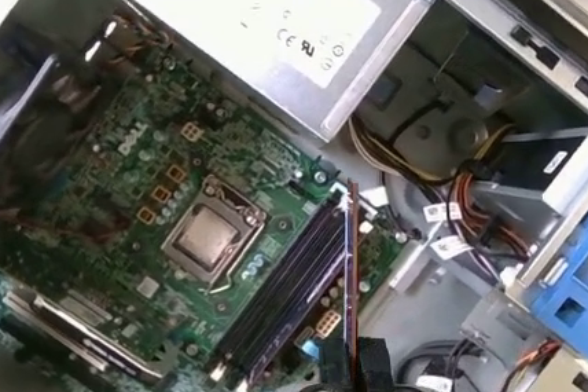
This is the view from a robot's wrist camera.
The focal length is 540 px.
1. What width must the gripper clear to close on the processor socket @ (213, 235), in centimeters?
4.9
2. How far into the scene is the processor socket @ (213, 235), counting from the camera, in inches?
15.2
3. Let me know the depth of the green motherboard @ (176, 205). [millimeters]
381
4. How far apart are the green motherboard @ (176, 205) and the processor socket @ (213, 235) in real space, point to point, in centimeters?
3.3
